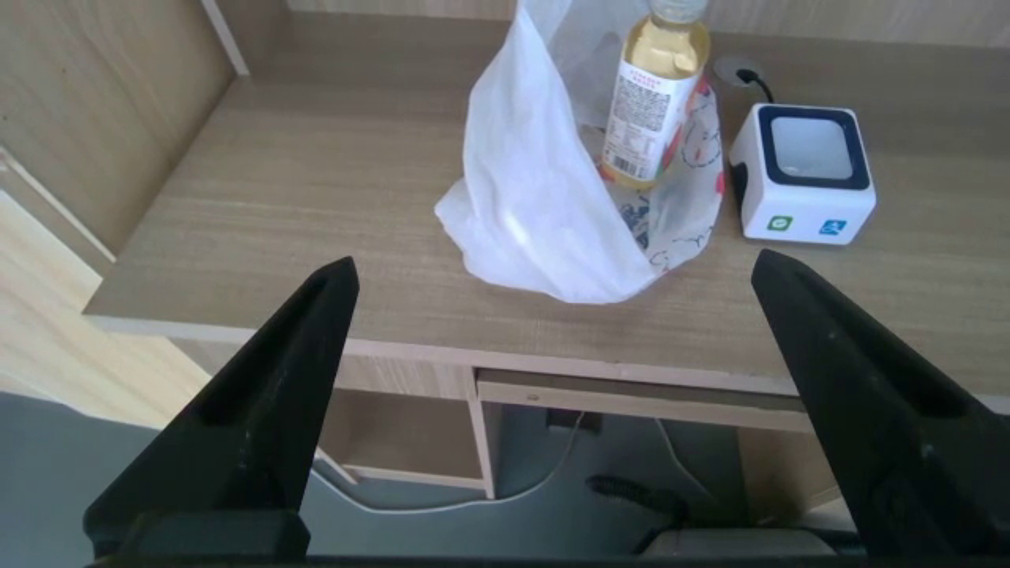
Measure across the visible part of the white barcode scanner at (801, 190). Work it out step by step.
Real size: about 12.2 cm
Edge pixels: (798, 240), (807, 108)
Apparent size = sqrt((807 - 798)^2 + (240 - 108)^2) = 132 px
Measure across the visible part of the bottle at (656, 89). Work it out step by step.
Real size: about 6.0 cm
Edge pixels: (618, 76), (688, 101)
Apparent size = sqrt((688 - 618)^2 + (101 - 76)^2) = 74 px
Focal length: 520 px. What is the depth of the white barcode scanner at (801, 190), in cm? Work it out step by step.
Distance = focal length * real size / apparent size = 520 * 12.2 / 132 = 48.1 cm
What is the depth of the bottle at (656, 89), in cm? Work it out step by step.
Distance = focal length * real size / apparent size = 520 * 6.0 / 74 = 42.2 cm
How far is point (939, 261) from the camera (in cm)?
46.3
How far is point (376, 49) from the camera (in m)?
0.630
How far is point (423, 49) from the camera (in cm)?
63.2
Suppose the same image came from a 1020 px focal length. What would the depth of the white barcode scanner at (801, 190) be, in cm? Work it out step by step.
Distance = focal length * real size / apparent size = 1020 * 12.2 / 132 = 94.3 cm
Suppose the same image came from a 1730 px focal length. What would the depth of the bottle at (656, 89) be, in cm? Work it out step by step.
Distance = focal length * real size / apparent size = 1730 * 6.0 / 74 = 140.3 cm
